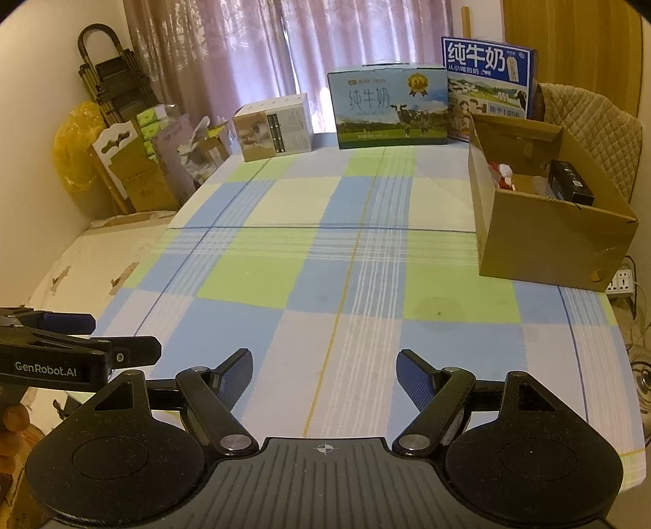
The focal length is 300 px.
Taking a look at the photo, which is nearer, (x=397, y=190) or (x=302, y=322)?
(x=302, y=322)

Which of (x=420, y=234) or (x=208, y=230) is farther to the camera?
(x=208, y=230)

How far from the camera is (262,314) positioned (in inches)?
15.29

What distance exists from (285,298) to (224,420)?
0.336m

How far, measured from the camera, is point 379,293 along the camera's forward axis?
0.382m

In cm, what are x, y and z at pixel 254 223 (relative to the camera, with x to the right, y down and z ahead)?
(-12.8, -10.8, 54.4)

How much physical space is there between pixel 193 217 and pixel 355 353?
0.474 meters

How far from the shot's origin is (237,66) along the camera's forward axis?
137.2 cm

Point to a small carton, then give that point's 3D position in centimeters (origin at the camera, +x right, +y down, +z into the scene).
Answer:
(275, 128), at (-12.1, -38.0, 68.3)

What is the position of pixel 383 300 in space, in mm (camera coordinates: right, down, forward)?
(73, 23, 372)

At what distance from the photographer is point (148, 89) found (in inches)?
59.80

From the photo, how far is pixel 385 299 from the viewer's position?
373 mm

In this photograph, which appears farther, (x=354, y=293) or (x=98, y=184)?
(x=98, y=184)

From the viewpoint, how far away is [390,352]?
32.0cm

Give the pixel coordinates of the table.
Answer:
[326,285]

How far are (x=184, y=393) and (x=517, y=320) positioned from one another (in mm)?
360

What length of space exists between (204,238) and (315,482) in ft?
1.824

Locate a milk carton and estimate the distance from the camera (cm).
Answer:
(391, 108), 61.6 cm

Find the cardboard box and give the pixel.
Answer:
(545, 244)

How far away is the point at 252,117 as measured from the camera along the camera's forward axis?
25.96 inches

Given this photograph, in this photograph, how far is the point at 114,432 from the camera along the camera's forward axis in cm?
5.1

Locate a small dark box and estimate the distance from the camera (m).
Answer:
[570,187], 0.350 m
